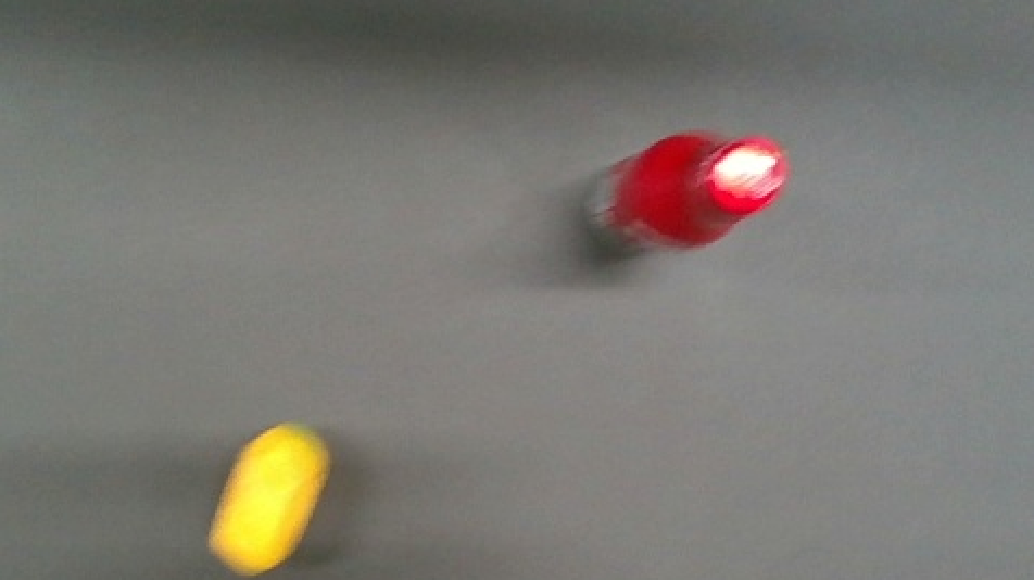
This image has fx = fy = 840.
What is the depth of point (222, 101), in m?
0.453
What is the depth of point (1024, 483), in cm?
52.1
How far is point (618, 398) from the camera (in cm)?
49.2
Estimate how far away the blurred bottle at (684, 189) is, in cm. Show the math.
Physical span ≈ 4.8 cm
Edges: (681, 133), (689, 248)
Apparent span = √((689 − 681)² + (248 − 133)²) = 115 px
Distance from the camera = focal length × physical span / apparent span = 840 × 4.8 / 115 = 35.1 cm
